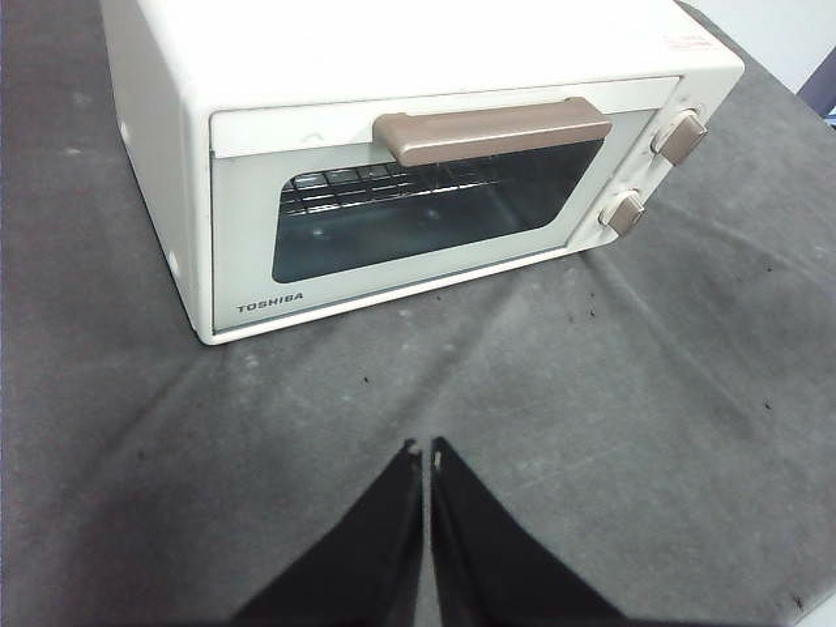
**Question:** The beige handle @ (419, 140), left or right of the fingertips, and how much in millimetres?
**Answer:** left: 4 mm

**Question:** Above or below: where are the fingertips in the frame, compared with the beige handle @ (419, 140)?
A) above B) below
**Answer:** B) below

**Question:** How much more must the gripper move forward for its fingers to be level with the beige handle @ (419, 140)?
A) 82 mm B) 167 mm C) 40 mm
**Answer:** B) 167 mm

